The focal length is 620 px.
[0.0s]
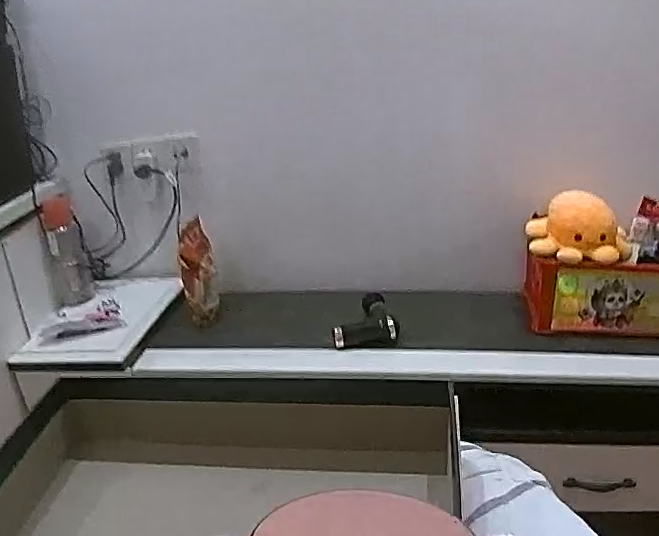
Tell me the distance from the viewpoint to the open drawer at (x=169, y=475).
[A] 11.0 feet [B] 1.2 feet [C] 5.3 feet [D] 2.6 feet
B
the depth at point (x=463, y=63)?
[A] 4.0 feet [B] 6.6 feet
A
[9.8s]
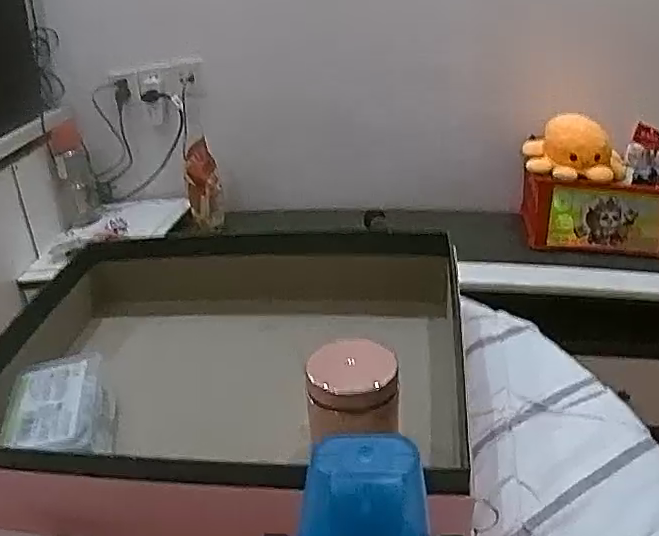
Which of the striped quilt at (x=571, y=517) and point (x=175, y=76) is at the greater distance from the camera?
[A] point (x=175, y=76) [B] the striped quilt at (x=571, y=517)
A
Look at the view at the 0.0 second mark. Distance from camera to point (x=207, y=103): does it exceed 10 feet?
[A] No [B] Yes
A
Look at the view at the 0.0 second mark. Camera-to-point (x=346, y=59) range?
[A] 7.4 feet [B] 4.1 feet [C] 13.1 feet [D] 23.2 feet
B
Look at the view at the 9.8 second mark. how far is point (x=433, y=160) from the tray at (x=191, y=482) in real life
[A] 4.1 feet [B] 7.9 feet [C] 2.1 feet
A
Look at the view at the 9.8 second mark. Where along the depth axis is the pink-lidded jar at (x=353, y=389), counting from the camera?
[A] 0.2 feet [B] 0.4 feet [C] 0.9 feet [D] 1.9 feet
C
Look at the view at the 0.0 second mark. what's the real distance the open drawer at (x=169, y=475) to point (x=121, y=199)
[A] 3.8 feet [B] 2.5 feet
A
